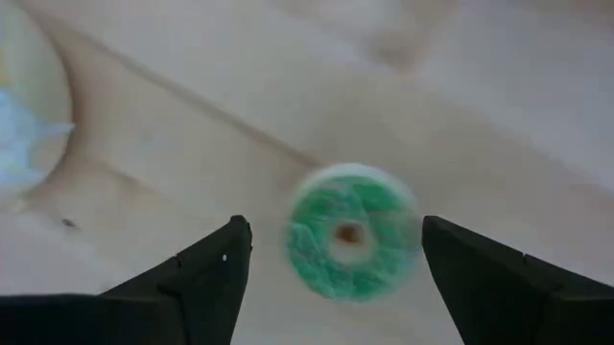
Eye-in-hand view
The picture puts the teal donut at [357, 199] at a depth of 10.5 cm.
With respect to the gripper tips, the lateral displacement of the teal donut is 0.6 cm right.
